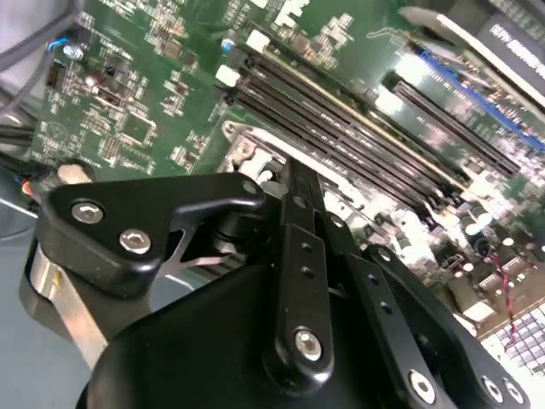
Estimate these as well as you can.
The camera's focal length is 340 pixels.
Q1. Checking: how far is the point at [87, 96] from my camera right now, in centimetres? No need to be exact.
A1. 18 cm, roughly.

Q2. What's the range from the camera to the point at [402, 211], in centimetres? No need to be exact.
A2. 22 cm, roughly.

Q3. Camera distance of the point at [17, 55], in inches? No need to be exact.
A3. About 5 in from the camera.

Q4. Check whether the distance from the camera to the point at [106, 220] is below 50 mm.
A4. no

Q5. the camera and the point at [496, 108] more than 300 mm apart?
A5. no

